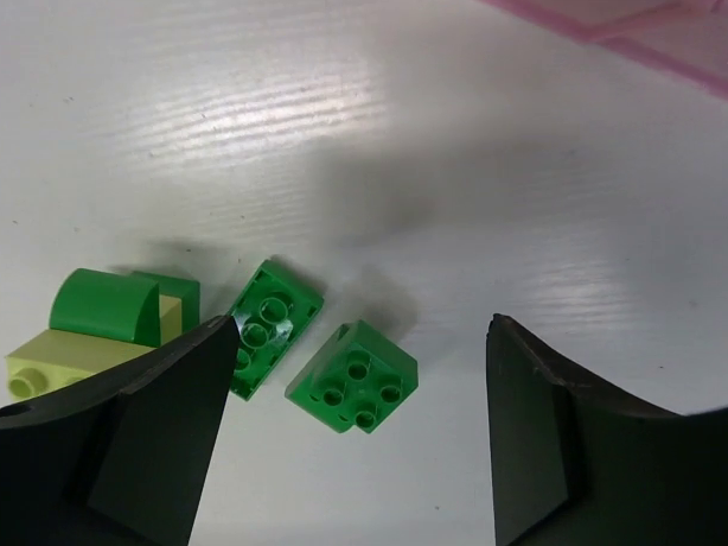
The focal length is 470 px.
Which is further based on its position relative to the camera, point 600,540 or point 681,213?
point 681,213

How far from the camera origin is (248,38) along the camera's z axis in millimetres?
175

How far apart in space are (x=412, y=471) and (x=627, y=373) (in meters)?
0.116

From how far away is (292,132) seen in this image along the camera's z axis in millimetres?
186

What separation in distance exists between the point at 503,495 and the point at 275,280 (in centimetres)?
12.5

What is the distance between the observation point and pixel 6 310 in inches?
8.96

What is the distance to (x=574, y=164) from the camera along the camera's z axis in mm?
181

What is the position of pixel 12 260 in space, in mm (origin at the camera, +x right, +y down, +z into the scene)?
(-167, -6, 217)

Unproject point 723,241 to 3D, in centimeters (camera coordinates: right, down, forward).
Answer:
(14.5, -1.3, 18.7)

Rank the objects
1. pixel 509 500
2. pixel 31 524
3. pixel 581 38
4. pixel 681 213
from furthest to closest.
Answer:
pixel 681 213 > pixel 581 38 > pixel 509 500 > pixel 31 524

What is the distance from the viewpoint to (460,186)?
0.616ft

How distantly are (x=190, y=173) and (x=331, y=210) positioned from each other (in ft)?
0.202

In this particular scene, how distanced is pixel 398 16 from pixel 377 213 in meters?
0.073

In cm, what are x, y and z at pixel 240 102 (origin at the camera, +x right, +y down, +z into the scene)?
(-4.9, -6.7, 18.3)

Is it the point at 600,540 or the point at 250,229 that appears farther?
the point at 250,229

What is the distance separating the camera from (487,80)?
173 mm

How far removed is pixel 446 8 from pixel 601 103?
2.64 inches

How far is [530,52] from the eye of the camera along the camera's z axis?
16.9 cm

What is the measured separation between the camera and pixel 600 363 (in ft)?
0.691

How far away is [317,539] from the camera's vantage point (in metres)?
0.265

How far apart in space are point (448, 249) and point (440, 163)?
0.036 metres

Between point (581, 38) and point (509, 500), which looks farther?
point (581, 38)

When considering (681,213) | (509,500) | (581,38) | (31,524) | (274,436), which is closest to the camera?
(31,524)
